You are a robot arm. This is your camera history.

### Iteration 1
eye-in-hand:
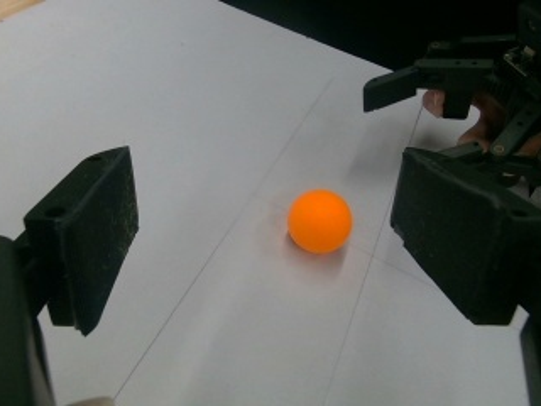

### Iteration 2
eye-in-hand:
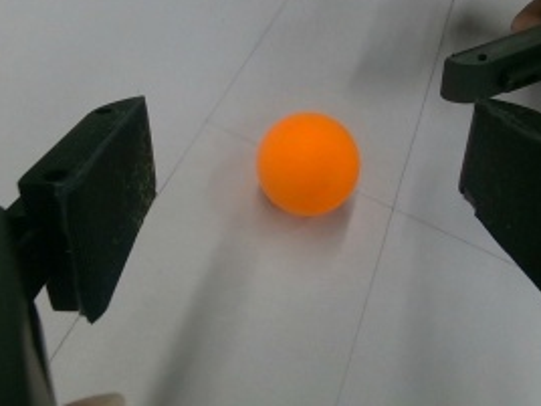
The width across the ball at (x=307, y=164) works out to 3.8 cm.
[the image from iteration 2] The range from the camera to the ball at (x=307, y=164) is 15.5 cm.
